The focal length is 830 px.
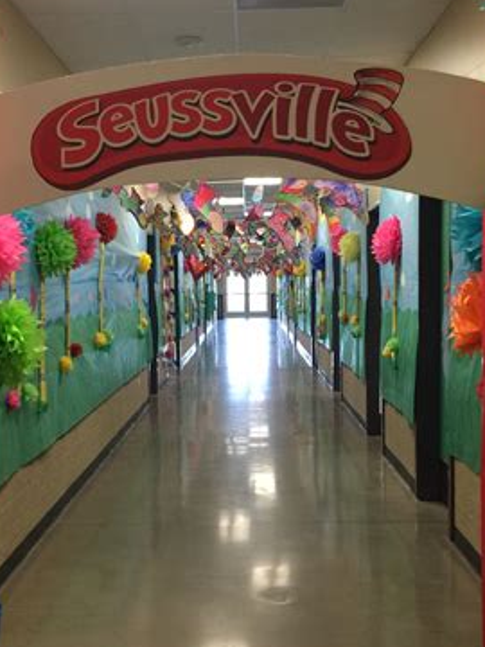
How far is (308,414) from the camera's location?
33.2 feet

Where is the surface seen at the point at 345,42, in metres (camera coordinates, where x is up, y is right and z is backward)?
(1.96, 0.72, -5.89)

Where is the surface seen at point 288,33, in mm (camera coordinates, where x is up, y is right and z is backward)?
(1941, 303, -5643)

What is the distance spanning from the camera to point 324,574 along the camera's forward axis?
4472mm

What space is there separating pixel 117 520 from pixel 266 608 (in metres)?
1.89

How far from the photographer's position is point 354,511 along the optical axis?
5763 millimetres

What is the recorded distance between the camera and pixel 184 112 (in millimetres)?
2873

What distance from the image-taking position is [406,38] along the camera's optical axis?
579cm

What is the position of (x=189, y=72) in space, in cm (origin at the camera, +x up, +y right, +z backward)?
(86, -18, -288)

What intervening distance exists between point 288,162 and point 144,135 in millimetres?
503

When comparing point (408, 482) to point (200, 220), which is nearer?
point (408, 482)

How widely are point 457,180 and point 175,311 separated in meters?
12.2

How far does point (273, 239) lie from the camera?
60.7 feet

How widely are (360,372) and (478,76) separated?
16.8 ft

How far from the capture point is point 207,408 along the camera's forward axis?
426 inches

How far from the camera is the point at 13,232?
3186mm

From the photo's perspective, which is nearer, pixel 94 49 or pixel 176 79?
pixel 176 79

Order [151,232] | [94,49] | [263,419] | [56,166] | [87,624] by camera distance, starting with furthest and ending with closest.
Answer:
[151,232], [263,419], [94,49], [87,624], [56,166]

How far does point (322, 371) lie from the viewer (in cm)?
1434

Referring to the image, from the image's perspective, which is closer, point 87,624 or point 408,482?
point 87,624

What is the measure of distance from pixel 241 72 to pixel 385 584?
2751 millimetres

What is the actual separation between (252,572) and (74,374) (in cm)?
230

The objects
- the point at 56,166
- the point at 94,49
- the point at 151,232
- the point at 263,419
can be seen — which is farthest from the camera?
the point at 151,232
